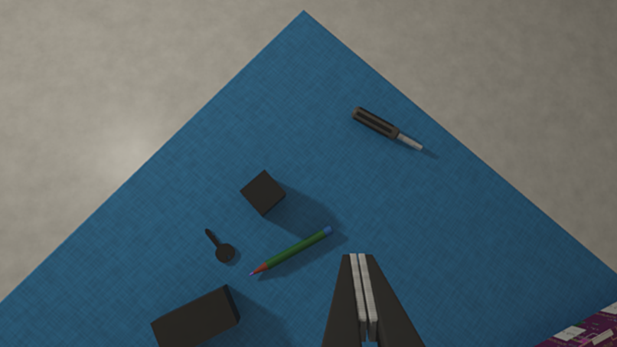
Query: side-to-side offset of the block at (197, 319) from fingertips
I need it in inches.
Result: Close to 5.1 inches to the left.
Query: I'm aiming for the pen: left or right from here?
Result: My answer: left.
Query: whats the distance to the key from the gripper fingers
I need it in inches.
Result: The fingertips are 11.3 inches from the key.
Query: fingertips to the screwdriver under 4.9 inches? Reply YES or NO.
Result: NO.
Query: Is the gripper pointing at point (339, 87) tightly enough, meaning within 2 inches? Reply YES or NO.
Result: YES.
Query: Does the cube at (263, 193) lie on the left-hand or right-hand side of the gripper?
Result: Easy: left.
